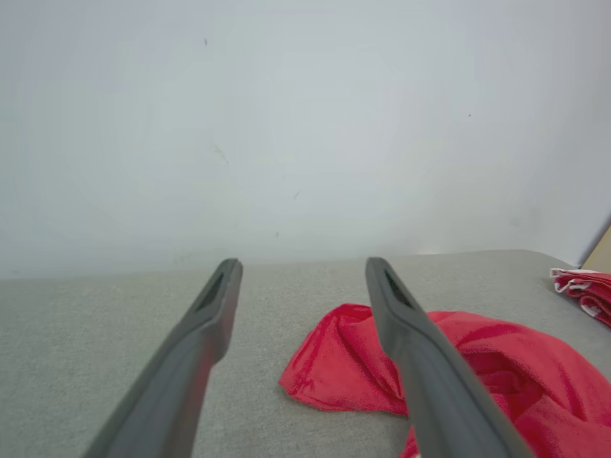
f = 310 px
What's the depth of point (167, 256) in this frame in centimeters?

61.1 centimetres.

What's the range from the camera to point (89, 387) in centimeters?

21.2 centimetres.

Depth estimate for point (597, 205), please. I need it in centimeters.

109.9 centimetres.

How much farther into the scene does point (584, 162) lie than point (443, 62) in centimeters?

32.3 centimetres.

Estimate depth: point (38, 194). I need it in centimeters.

47.5 centimetres.

